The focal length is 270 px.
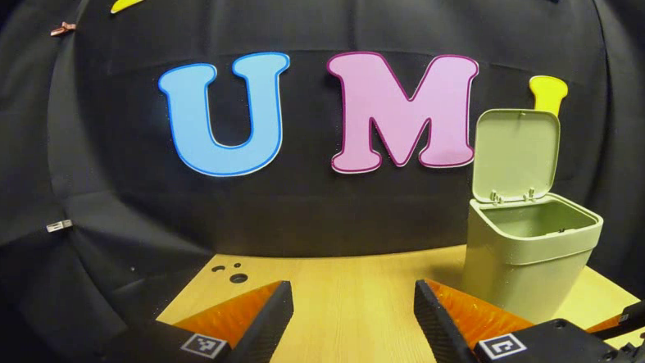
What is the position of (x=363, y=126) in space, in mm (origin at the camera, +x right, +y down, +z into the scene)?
(90, -138, 562)

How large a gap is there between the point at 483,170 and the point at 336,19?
19.11 inches

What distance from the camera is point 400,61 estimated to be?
1.668 ft

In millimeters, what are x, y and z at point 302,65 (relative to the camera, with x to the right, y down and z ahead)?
(-48, -288, 522)

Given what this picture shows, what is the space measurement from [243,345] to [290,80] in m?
0.558

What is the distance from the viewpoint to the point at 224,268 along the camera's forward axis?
28.29 inches

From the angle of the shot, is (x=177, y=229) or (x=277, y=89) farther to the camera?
(x=177, y=229)

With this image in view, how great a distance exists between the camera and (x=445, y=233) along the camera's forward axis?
67.1 cm

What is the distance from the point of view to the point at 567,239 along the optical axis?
24.2 cm

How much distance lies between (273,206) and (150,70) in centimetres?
52.5

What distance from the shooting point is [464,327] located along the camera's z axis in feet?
0.266

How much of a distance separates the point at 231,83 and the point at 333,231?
0.482m

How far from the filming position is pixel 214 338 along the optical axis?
0.273 ft

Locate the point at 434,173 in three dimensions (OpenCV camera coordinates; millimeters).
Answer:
(278, -21, 607)

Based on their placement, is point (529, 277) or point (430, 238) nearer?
point (529, 277)

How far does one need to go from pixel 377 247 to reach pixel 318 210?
0.202m

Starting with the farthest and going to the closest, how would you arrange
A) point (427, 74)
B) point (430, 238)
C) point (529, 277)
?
point (430, 238)
point (427, 74)
point (529, 277)

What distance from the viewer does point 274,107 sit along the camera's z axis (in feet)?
1.812

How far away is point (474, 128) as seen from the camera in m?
0.552

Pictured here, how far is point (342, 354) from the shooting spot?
0.386m

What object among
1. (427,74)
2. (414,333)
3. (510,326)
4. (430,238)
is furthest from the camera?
(430,238)

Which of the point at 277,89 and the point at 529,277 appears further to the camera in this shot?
the point at 277,89

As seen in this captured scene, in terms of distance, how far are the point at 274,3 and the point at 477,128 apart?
0.543 metres
